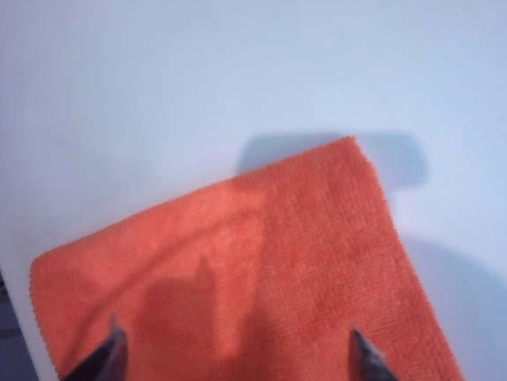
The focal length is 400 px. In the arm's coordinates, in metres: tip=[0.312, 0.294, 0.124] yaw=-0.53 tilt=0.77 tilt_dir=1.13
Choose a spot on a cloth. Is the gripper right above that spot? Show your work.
Cloth: at (251, 261)
Going straight down, the gripper lands at: (268, 306)
Error right in the image ≈ -0.008 m
Error up in the image ≈ 0.018 m
Image right, in the arm's axes = (cos(yaw), sin(yaw)) = (cos(-0.53), sin(-0.53)) = (0.863, -0.506)
Image up, in the arm's axes = (-sin(yaw), cos(yaw)) = (0.506, 0.863)
Move = error right × image right + error up × image up = -0.008 × (0.863, -0.506) + 0.018 × (0.506, 0.863) = (0.002, 0.020) m
New position = tip + move = (0.312, 0.294) + (0.002, 0.020) = (0.314, 0.314) m
Length of the move = √(0.002² + 0.020²) = 0.02010 m
Lined up (within 0.02 m)? 0.02010 ≥ 0.02, so no
